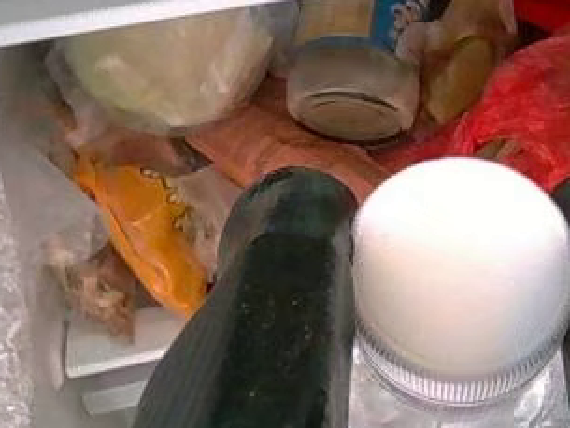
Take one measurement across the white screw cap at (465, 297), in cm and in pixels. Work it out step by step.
Physical size ≈ 2.7 cm
Opposite edges: (465, 157), (465, 380)
Size in pixels = 380 - 157 = 223 px
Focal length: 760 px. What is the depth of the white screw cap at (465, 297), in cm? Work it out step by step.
Distance from the camera = focal length × physical size / size in pixels = 760 × 2.7 / 223 = 9.2 cm
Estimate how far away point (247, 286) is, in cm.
7.3
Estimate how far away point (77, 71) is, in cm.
42.3
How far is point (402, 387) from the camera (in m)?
0.09
